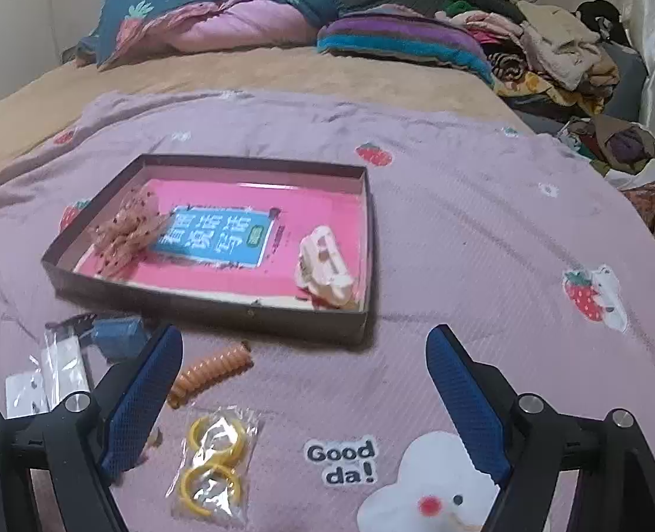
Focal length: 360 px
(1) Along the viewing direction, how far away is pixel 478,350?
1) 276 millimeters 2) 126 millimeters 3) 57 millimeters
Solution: 1)
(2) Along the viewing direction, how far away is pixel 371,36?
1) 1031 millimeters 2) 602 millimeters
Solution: 1)
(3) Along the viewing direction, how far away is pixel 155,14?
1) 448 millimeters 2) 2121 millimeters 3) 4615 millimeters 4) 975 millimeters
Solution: 4)
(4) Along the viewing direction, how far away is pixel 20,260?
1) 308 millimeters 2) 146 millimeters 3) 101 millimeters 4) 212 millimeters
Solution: 1)
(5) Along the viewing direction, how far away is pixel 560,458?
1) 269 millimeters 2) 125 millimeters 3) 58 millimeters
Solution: 3)
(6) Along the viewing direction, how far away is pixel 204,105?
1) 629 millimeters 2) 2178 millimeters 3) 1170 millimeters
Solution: 1)
